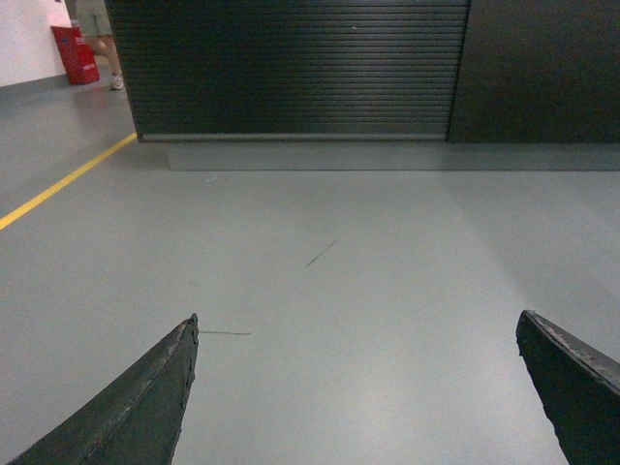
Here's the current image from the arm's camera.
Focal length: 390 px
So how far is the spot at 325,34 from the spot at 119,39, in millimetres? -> 766
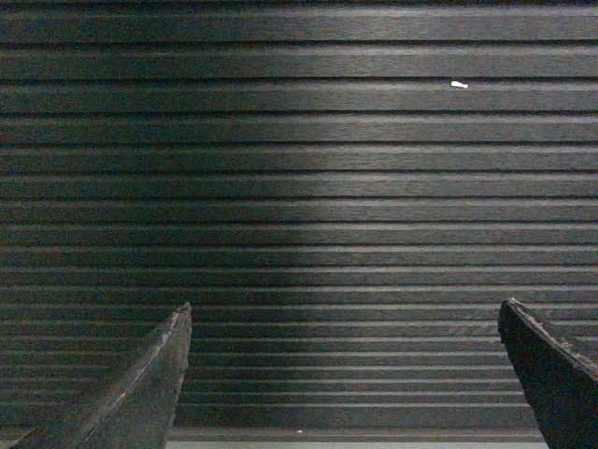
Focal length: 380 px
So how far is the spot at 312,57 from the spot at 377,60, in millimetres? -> 44
